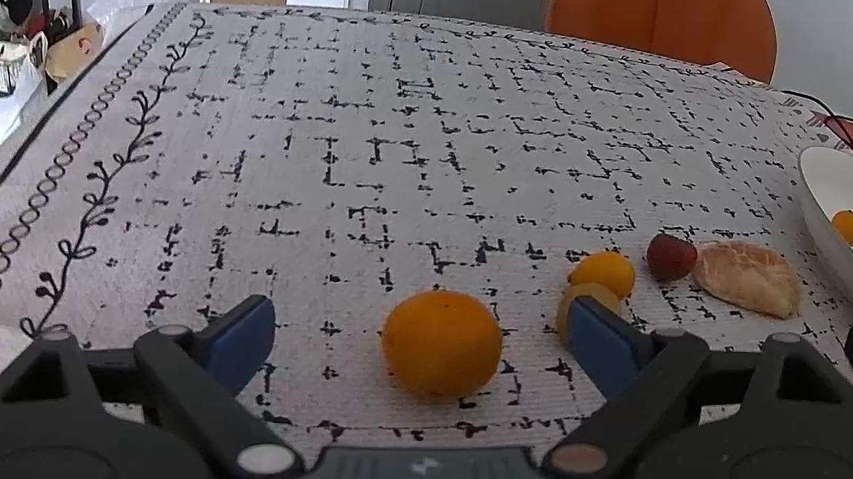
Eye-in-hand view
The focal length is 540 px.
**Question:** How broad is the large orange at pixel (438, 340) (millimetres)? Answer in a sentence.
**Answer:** The large orange at pixel (438, 340) measures 39 mm across.

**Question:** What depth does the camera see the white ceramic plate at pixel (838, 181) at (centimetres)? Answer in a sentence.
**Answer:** The estimated depth of the white ceramic plate at pixel (838, 181) from the camera is 32.9 cm.

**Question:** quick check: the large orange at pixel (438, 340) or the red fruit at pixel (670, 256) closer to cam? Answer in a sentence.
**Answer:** Of the two, the large orange at pixel (438, 340) and the red fruit at pixel (670, 256), the one nearest the camera is the large orange.

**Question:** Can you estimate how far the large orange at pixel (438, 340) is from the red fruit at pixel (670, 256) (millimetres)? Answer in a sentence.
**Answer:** Measured point to point, the red fruit at pixel (670, 256) and the large orange at pixel (438, 340) are 135 mm apart.

